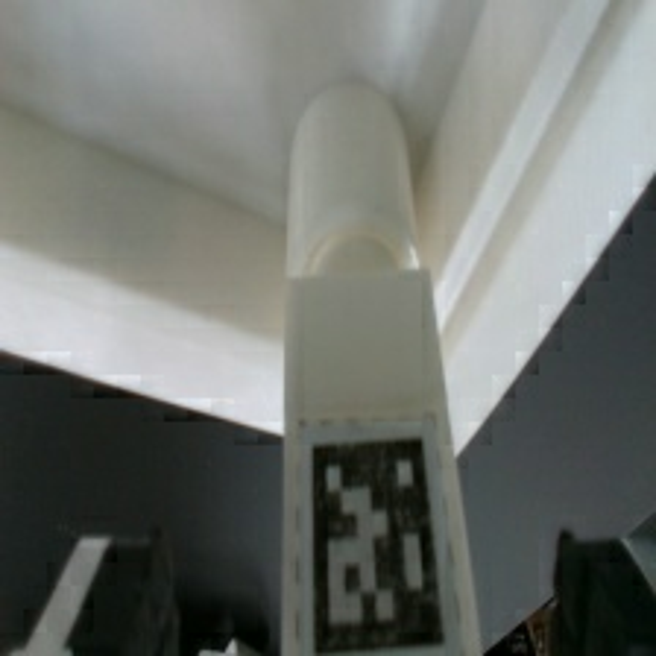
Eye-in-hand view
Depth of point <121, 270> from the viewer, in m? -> Estimated at 0.112 m.
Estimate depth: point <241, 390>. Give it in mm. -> Roughly 129 mm.
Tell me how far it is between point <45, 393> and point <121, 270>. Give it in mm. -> My estimate is 100 mm.
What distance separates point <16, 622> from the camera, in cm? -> That's 30.9 cm.
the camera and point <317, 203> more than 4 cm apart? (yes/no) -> yes
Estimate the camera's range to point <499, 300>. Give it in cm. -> That's 11.5 cm.
